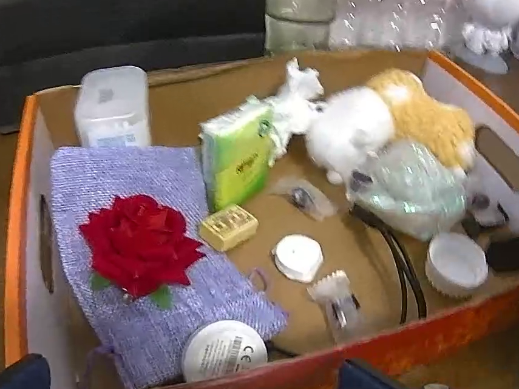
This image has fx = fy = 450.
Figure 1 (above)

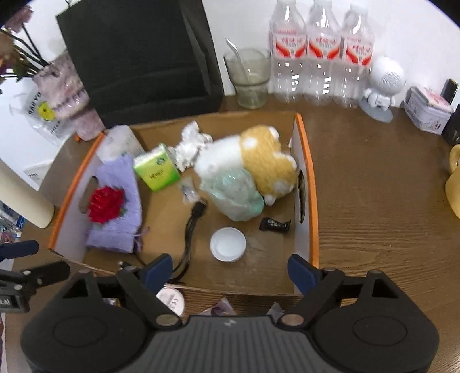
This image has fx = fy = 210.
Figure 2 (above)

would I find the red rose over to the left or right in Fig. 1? Left.
